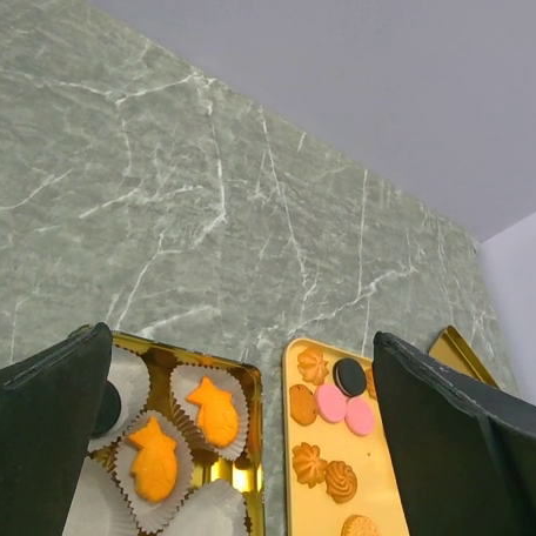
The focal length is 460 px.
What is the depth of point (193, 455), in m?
0.39
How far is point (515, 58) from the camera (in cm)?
67.0
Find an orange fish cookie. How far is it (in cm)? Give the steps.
Pixel: (216, 416)
Endpoints: (202, 380), (228, 444)
Size in pixels = sqrt((228 - 202)^2 + (444 - 380)^2) = 69 px
True size: about 6.1 cm
Distance from the camera = focal length * true size / size in pixels = 460 * 6.1 / 69 = 40.7 cm
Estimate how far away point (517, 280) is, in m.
0.96
